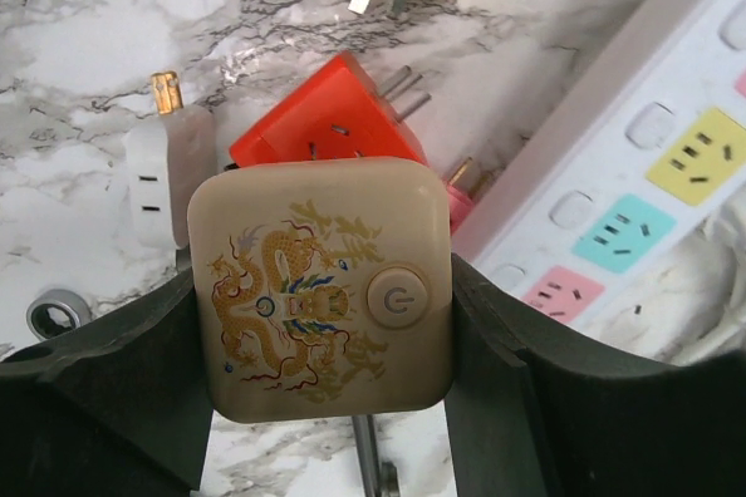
If the image centre were the origin and the x-axis pointed right, would the white adapter at pixel [162, 171]'s x value be positive or negative?
A. positive B. negative
Answer: B
Split the photo with one vertical cut so the white adapter at pixel [162, 171] and the red cube adapter at pixel [332, 127] land in different parts: is the red cube adapter at pixel [332, 127] in the left or right part?
A. left B. right
Answer: B
Were the beige square plug swapped with the socket, would the beige square plug move toward the right side of the frame?
A. no B. yes
Answer: B
Suppose the gripper grabbed at its current spot and missed the socket; from the camera's view, was the miss to the right or left of the socket?
A. right B. left
Answer: B
